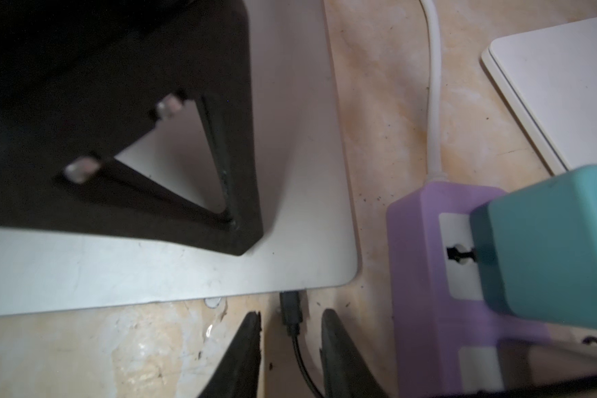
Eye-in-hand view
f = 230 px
Euclidean distance, fingertips → the purple power strip?
[1] 31 millimetres
[2] 116 millimetres
[3] 60 millimetres
Answer: [3] 60 millimetres
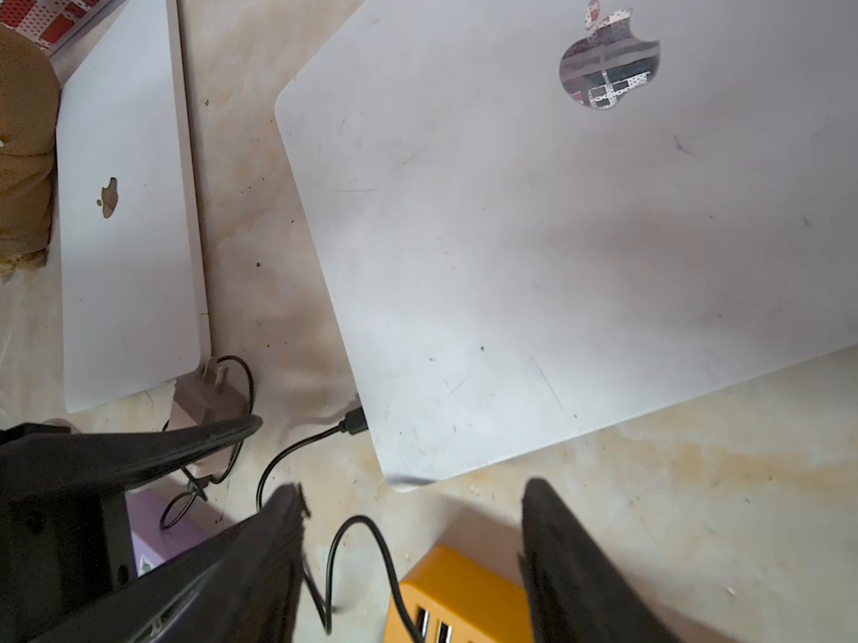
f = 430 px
Euclidean distance, fingertips → the yellow charger block?
[1] 90 millimetres
[2] 54 millimetres
Answer: [1] 90 millimetres
